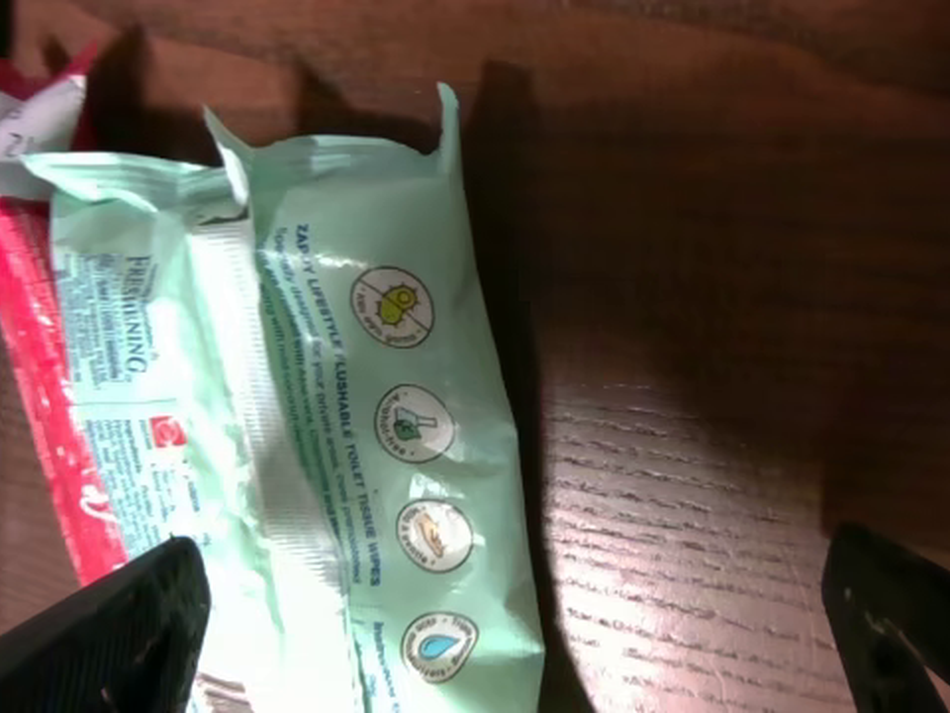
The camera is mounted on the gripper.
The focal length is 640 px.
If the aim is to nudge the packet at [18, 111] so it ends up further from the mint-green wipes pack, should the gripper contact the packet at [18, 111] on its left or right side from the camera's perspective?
Right
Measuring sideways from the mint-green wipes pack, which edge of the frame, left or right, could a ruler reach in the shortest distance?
Left
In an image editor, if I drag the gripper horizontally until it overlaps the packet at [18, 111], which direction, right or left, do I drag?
Left
